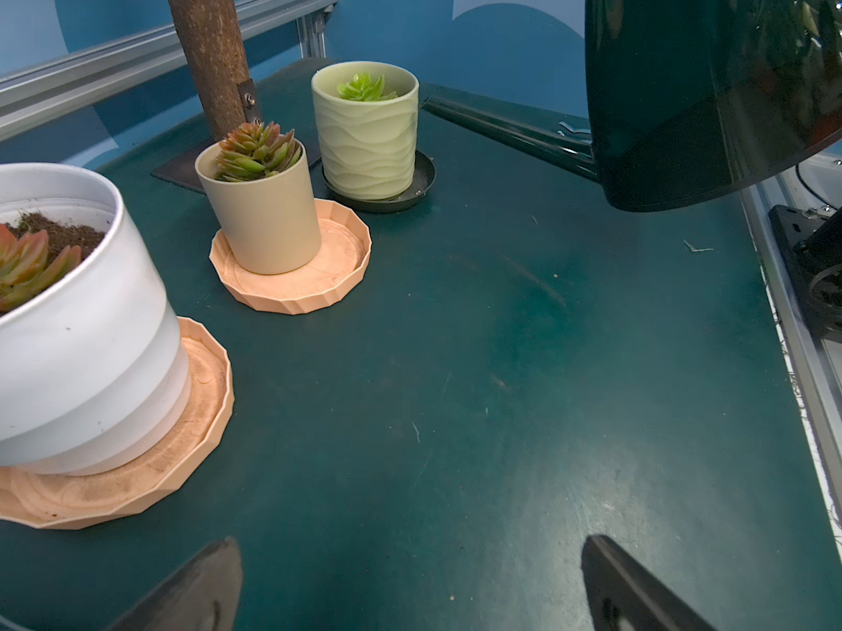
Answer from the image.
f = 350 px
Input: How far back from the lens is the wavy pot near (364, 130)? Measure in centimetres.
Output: The depth is 33.1 centimetres.
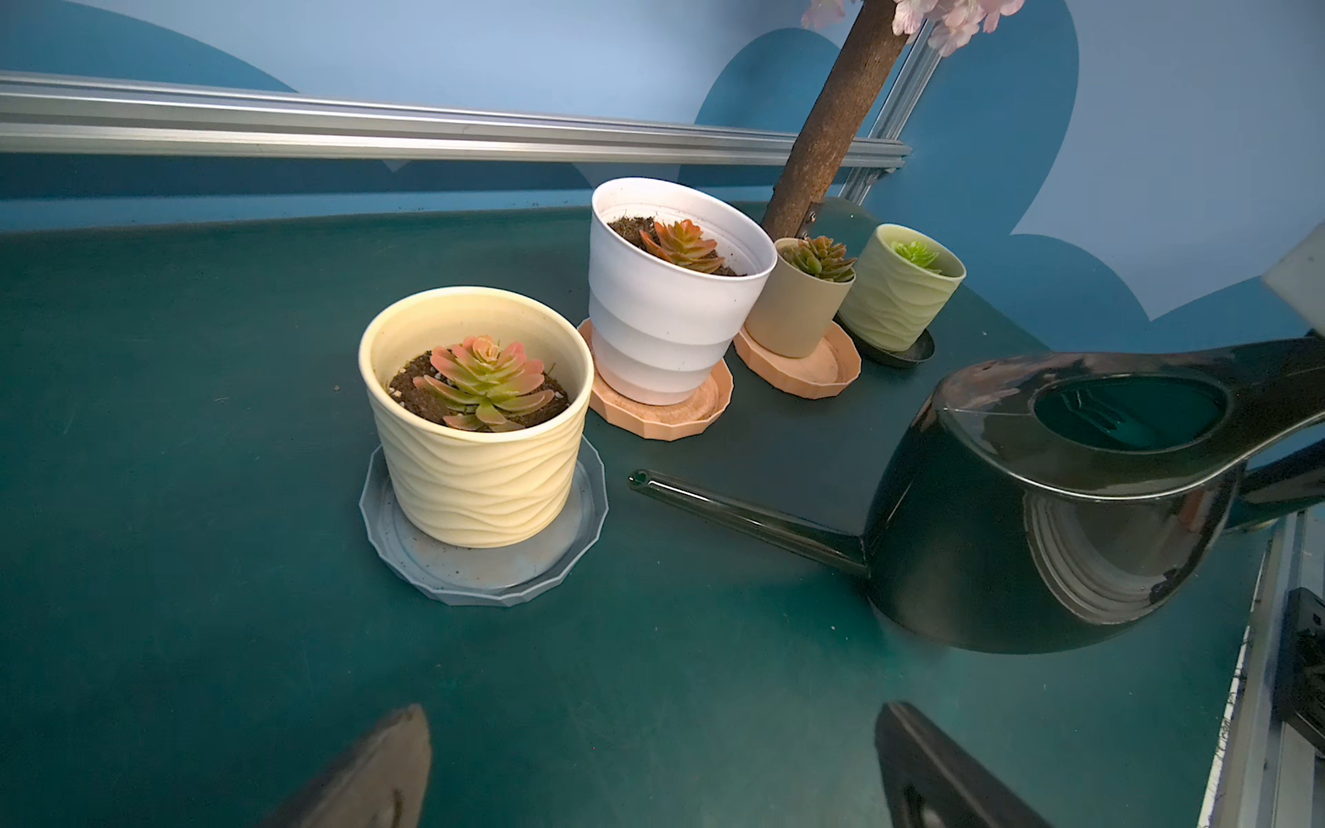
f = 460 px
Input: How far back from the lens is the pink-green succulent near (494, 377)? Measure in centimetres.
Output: The depth is 23.2 centimetres.
